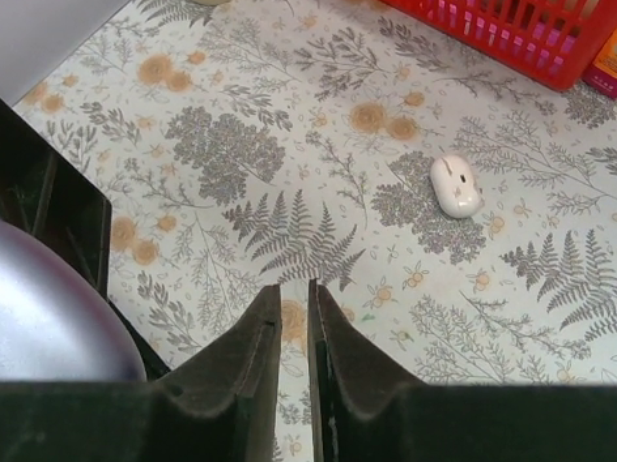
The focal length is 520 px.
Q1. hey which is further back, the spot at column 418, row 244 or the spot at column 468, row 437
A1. The spot at column 418, row 244

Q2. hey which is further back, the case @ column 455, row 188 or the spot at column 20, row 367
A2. The case @ column 455, row 188

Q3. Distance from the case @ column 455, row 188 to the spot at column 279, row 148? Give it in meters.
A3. 0.197 meters

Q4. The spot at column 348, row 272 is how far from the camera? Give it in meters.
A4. 0.512 meters

